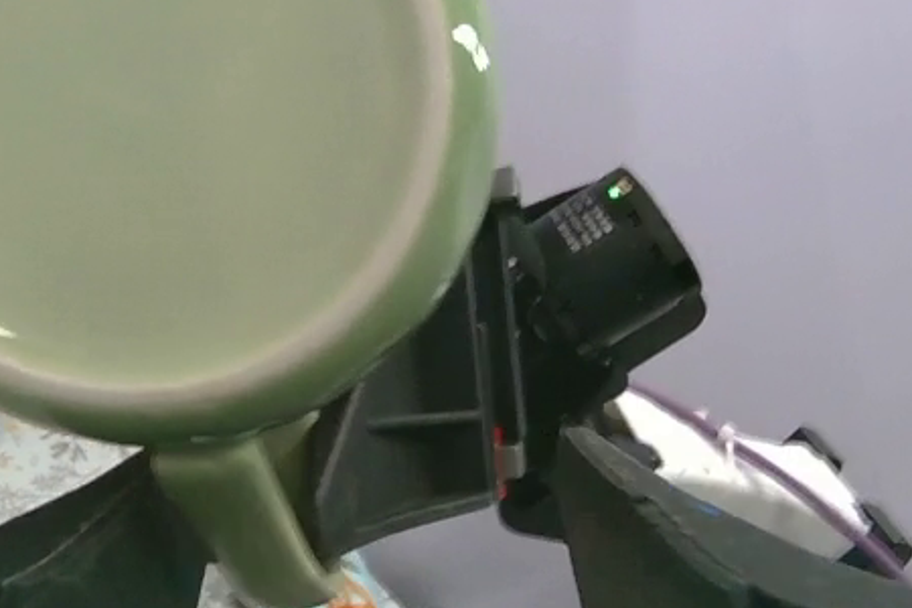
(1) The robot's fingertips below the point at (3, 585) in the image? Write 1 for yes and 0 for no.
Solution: 0
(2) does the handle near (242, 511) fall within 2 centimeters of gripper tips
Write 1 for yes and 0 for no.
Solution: 0
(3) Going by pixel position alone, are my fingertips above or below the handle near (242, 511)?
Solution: above
